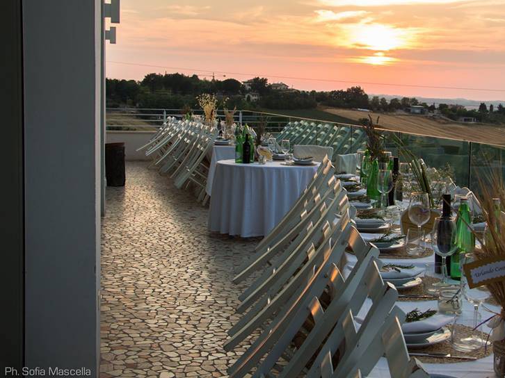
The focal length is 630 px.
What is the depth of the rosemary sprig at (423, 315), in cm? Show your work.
Edge pixels: (405, 317), (437, 310)
Physical span ≈ 8.6 cm
Span in the image = √((437 - 405)² + (317 - 310)²) = 33 px
Distance from the camera = focal length · physical span / span in the image = 630 · 8.6 / 33 = 164.2 cm
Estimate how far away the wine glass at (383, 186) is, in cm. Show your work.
Edge pixels: (385, 169), (382, 207)
Physical span ≈ 20.1 cm
Span in the image = √((385 - 382)² + (207 - 169)²) = 38 px
Distance from the camera = focal length · physical span / span in the image = 630 · 20.1 / 38 = 333.2 cm
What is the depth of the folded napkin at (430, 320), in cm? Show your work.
Edge pixels: (402, 323), (452, 323)
Physical span ≈ 12.2 cm
Span in the image = 452 - 402 = 50 px
Distance from the camera = focal length · physical span / span in the image = 630 · 12.2 / 50 = 153.7 cm
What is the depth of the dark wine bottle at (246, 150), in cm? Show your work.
Edge pixels: (247, 133), (246, 163)
Physical span ≈ 29.2 cm
Span in the image = √((247 - 246)² + (163 - 133)²) = 30 px
Distance from the camera = focal length · physical span / span in the image = 630 · 29.2 / 30 = 613.2 cm
